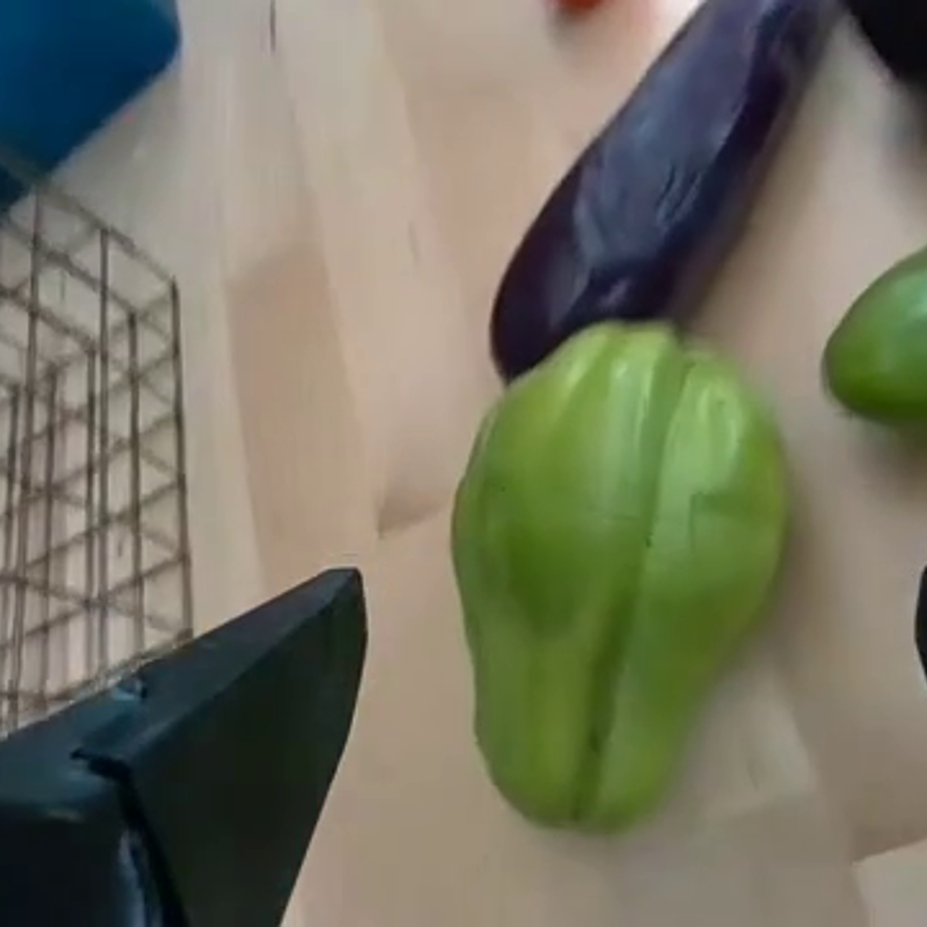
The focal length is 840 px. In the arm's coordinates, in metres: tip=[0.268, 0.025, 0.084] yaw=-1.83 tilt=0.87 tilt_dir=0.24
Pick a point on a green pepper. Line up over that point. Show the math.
Green pepper: pixel (616, 567)
Going straight down, the gripper lands at: (806, 679)
Offset right in the image ≈ -0.022 m
Offset up in the image ≈ 0.016 m
Image right, in the arm's axes = (cos(yaw), sin(yaw)) = (cos(-1.83), sin(-1.83)) = (-0.256, -0.967)
Image up, in the arm's axes = (-sin(yaw), cos(yaw)) = (0.967, -0.256)
Move = offset right * image right + offset up * image up = -0.022 * (-0.256, -0.967) + 0.016 * (0.967, -0.256) = (0.021, 0.017) m
New position = tip + move = (0.268, 0.025) + (0.021, 0.017) = (0.289, 0.042) m
Length of the move = sqrt(0.021^2 + 0.017^2) = 0.027 m
Lined up already (within 0.02 m)? 0.027 >= 0.02, so no
